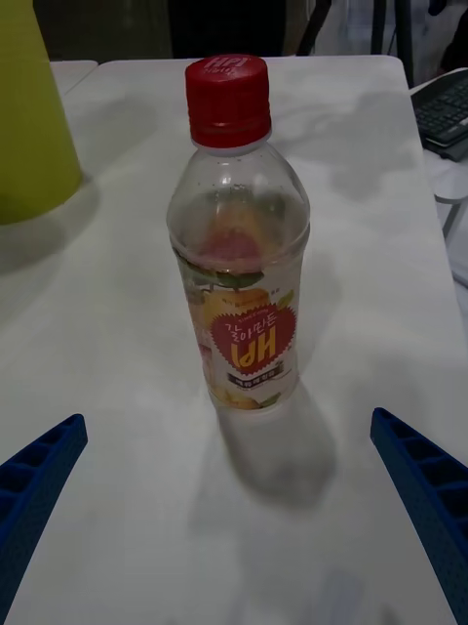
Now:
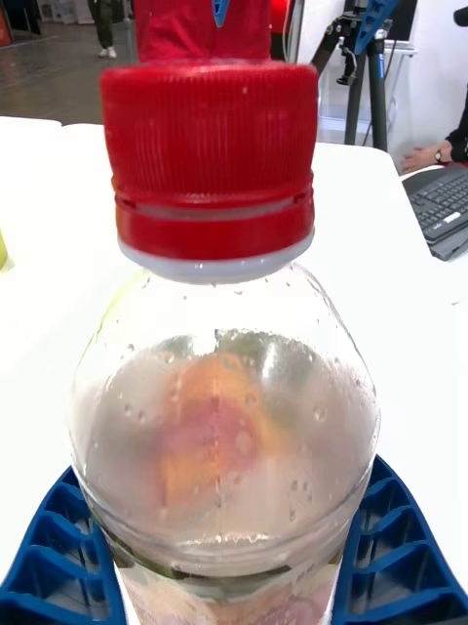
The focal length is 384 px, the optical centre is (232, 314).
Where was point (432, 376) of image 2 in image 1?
[404, 231]
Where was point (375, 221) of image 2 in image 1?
[377, 122]
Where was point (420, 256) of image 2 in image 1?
[412, 148]
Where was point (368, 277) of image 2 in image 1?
[364, 168]
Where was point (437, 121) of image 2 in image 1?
out of view
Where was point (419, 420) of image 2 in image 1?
[388, 257]
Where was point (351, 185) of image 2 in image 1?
[360, 93]
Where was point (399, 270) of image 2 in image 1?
[391, 160]
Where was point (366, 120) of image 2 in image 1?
[392, 25]
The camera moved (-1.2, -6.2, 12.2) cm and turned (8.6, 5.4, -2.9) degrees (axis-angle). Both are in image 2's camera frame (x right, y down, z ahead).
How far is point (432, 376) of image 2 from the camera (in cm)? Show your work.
Same point in image 1: (404, 231)
Lens distortion: small
Corrected for the turn = (404, 231) rotated by (-8.6, -5.4, 2.9) degrees = (362, 299)
Shift in y = 299 − 376 = -77 px
Pixels from centre = 299 − 314 = -15 px
Depth = (focal length × move down − pixels from centre × move ahead) ÷ shift = (384 × (-6.2) − (-15) × 12.2) ÷ (-77) = (-2380.8 − (-183)) ÷ (-77) = -2197.8 ÷ (-77) = 28.5 cm
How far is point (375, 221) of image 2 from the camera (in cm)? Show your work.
Same point in image 1: (377, 122)
Lens distortion: small
Corrected for the turn = (377, 122) rotated by (-8.6, -5.4, 2.9) degrees = (337, 200)
Shift in x = 337 − 375 = -38 px
Pixels from centre = 337 − 232 = 105 px
Depth = (focal length × move right − pixels from centre × move ahead) ÷ shift = (384 × (-1.2) − 105 × 12.2) ÷ (-38) = (-460.8 − 1281) ÷ (-38) = -1741.8 ÷ (-38) = 45.8 cm
